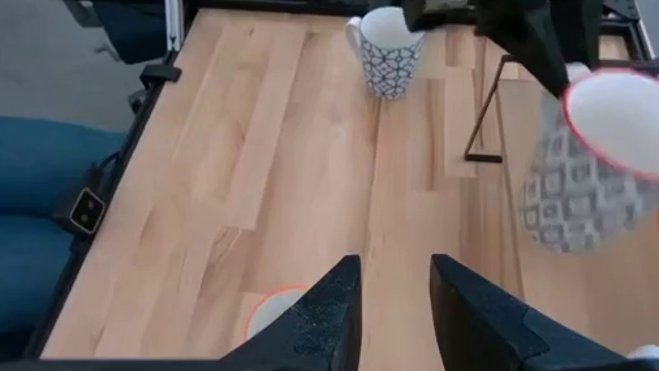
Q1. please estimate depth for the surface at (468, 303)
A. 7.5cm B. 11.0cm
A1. A. 7.5cm

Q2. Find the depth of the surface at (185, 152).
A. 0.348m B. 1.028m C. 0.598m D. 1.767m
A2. C. 0.598m

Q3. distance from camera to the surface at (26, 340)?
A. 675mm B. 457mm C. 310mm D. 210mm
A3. A. 675mm

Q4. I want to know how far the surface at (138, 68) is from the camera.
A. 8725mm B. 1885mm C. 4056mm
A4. B. 1885mm

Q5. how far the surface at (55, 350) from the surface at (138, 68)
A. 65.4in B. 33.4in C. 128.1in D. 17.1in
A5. A. 65.4in

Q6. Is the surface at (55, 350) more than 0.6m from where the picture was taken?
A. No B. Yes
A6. A. No

